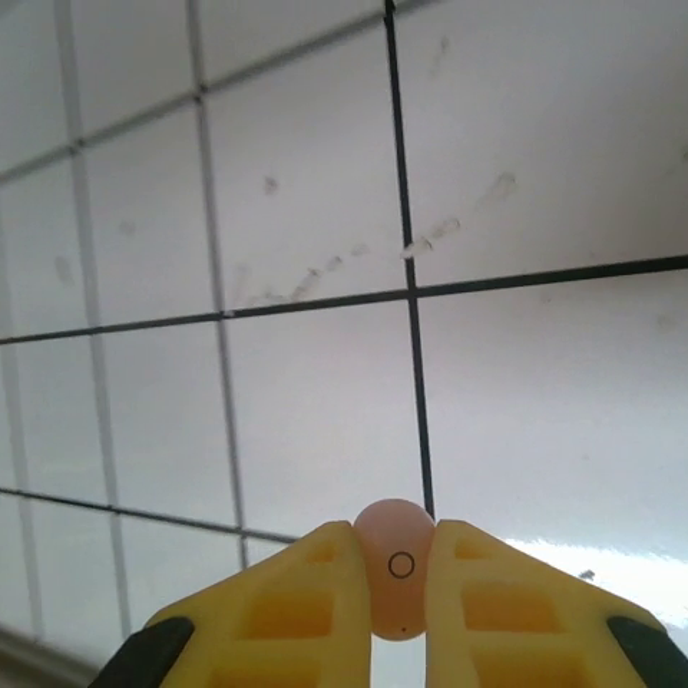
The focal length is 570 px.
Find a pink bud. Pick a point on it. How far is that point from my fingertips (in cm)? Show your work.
Where the fingertips would meet: pixel (397, 558), depth ≈ 9.3 cm
Pink bud: pixel (394, 541), depth ≈ 8.5 cm
Forward = object depth − fingertip depth = 8.5 − 9.3 = -0.8 cm
Right of the fingertips ≈ -0.1 cm
Down from the fingertips ≈ -0.6 cm
Total distance = √(forward² + right² + down²) = √((-0.8)² + (-0.1)² + (-0.6)²) = 1.0 cm
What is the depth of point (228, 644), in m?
0.059
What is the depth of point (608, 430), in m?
0.172
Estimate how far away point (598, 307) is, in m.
0.171
